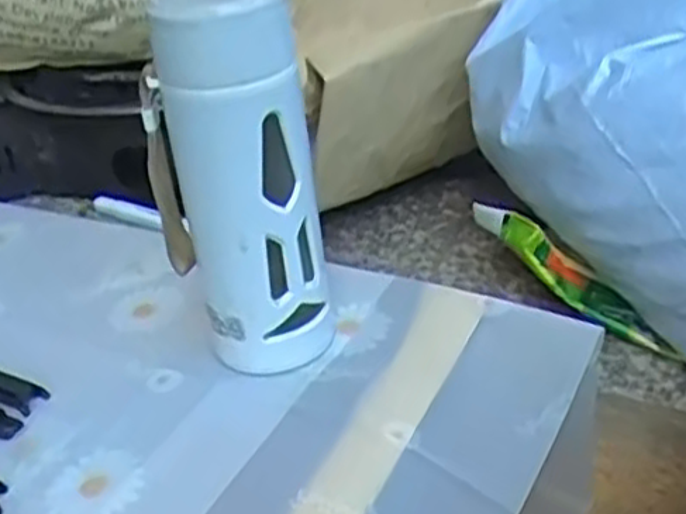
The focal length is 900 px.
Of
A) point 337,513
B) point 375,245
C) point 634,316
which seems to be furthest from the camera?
point 375,245

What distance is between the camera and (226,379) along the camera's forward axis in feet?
1.657

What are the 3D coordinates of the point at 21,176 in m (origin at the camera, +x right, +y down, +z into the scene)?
(-0.333, -0.083, 0.936)

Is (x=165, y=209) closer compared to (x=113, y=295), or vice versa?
(x=165, y=209)

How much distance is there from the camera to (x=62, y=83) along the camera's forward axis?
0.893m

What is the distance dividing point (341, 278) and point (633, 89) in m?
0.220

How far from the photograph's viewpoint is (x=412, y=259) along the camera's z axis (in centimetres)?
78.7

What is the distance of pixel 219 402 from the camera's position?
0.493m

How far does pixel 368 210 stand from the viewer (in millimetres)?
873

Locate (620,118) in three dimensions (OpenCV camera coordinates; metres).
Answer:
(0.176, -0.088, 0.571)

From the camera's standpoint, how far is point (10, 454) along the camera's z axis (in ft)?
1.557

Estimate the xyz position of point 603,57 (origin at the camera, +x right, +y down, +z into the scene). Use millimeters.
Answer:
(175, -135, 605)

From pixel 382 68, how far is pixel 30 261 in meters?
0.296

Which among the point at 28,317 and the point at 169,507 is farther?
the point at 28,317

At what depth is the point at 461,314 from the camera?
53.5 centimetres

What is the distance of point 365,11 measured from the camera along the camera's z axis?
2.918 feet

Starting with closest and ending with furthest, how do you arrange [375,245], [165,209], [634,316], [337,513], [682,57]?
[337,513]
[165,209]
[682,57]
[634,316]
[375,245]

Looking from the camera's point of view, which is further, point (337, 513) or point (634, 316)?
point (634, 316)

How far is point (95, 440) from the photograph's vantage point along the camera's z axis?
47.6 centimetres

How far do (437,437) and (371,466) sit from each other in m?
0.042

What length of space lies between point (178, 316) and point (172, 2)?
212 mm

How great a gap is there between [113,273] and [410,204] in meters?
0.347

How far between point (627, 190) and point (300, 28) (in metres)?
0.378
